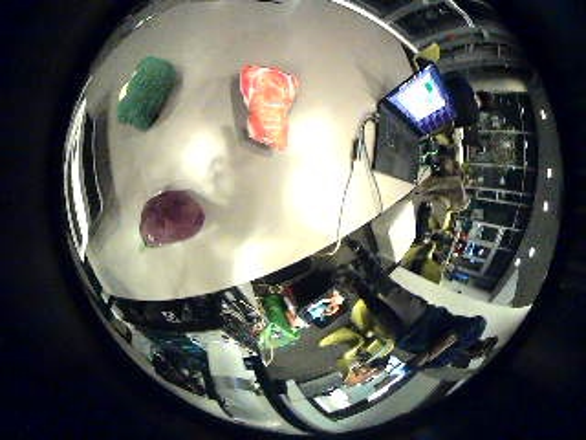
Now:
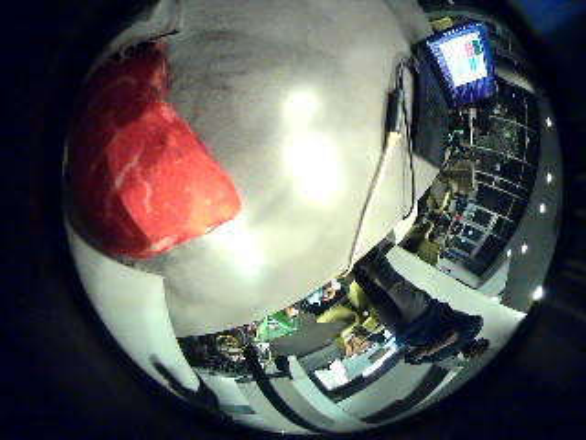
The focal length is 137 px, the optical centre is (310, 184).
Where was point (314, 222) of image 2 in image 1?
[316, 201]
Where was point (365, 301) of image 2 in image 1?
[368, 319]
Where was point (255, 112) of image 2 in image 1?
[296, 155]
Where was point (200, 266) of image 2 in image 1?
[264, 215]
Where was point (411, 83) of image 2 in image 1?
[373, 130]
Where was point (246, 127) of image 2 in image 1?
[293, 160]
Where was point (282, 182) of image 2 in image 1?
[304, 180]
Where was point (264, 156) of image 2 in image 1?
[298, 170]
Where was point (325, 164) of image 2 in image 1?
[320, 175]
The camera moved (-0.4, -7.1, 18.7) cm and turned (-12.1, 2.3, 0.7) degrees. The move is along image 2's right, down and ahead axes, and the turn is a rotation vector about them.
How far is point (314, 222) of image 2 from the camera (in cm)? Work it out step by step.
In image 1: (316, 201)
Lens distortion: small
Corrected for the turn = (316, 201) rotated by (12.1, -2.3, -0.7) degrees = (310, 172)
Shift in y = 172 − 222 = -50 px
Pixels from centre = 172 − 184 = -12 px
Depth = (focal length × move down − pixels from centre × move ahead) / shift = (137 × (-7.1) − (-12) × 18.7) / (-50) = (-972.7 − (-224.4)) / (-50) = -748.3 / (-50) = 15.0 cm
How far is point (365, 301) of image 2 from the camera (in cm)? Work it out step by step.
In image 1: (368, 319)
Lens distortion: too large to triangulate
Depth ≈ 147.9 cm
